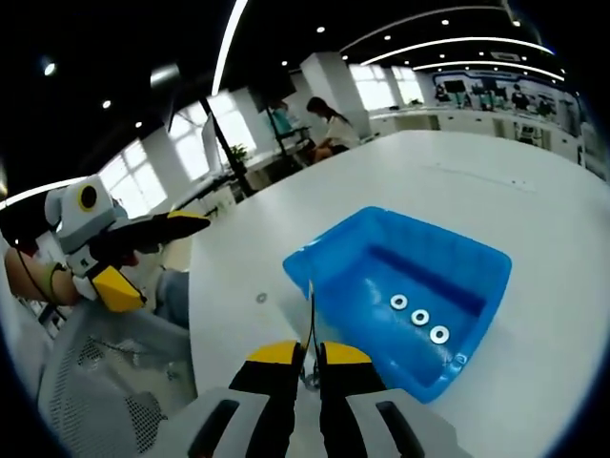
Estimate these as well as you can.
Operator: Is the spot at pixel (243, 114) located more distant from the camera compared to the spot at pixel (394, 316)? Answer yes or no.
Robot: yes
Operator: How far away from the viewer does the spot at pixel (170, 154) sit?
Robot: 311.6 cm
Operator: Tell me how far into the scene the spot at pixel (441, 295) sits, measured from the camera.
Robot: 14.9 cm
